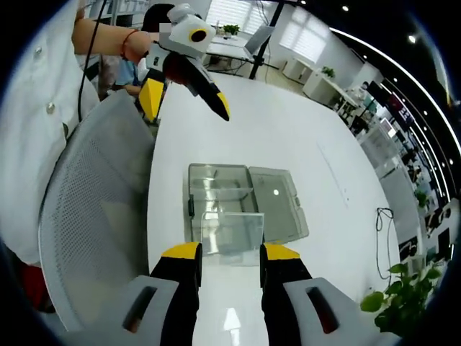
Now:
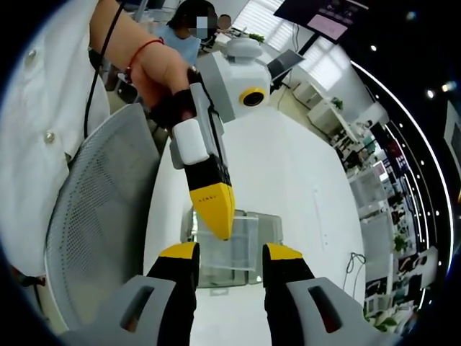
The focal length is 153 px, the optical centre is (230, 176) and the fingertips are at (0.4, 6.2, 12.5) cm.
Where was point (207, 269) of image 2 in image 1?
[217, 237]
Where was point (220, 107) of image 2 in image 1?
[180, 50]
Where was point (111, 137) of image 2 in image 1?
[104, 117]
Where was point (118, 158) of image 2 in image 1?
[113, 136]
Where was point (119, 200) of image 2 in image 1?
[117, 176]
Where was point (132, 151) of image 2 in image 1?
[125, 129]
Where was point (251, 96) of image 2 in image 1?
[196, 35]
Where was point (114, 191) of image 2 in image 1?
[111, 168]
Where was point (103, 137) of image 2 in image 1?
[96, 117]
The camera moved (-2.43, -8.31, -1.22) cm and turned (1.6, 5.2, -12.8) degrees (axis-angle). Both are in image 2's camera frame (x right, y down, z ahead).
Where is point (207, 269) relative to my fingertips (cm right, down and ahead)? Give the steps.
Match in image 1: (217, 237)
Lens distortion: too large to triangulate
Depth by eye: about 26.2 cm
Right of the camera: about -4.8 cm
Down from the camera: about 18.7 cm
From the fingertips = (right, down, depth) - fingertips = (-4.8, 18.7, 26.2) - (0.4, 6.2, 12.5) = (-5.2, 12.5, 13.7) cm
Between the fingers? no
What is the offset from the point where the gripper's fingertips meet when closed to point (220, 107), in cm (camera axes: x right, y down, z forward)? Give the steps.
Match in image 1: (180, 50)
Lens distortion: too large to triangulate
Depth by eye: about 14.7 cm
Right of the camera: about -1.1 cm
Down from the camera: about -7.2 cm
From the fingertips = (right, down, depth) - fingertips = (-1.1, -7.2, 14.7) - (0.4, 6.2, 12.5) = (-1.5, -13.4, 2.2) cm
Between the fingers? no
